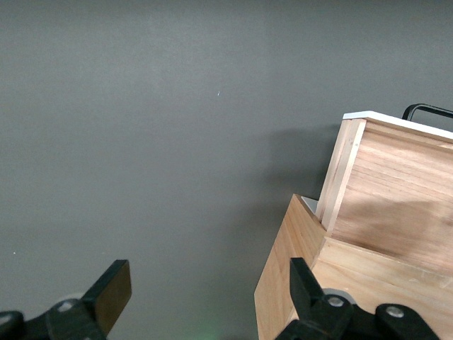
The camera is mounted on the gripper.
<question>how far r the fingers from the handle</question>
<answer>40.4 cm</answer>
